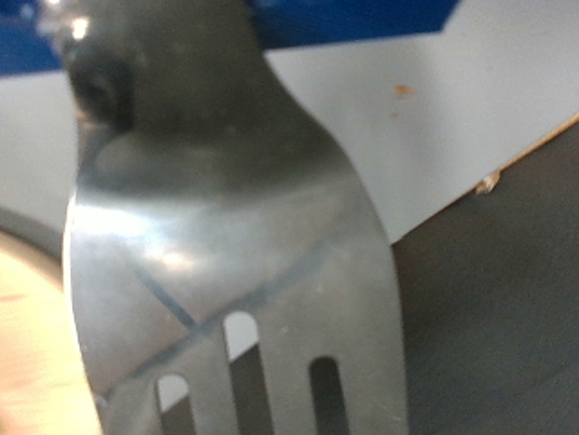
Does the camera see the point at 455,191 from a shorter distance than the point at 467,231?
yes

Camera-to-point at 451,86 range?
around 16.4 cm

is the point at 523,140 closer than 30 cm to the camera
yes

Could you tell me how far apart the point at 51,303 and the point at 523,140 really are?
around 15.1 cm

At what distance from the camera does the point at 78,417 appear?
around 18.5 cm

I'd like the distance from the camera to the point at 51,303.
around 16.3 cm

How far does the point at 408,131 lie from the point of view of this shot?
around 16.9 cm

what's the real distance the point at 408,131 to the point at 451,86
around 1.8 cm

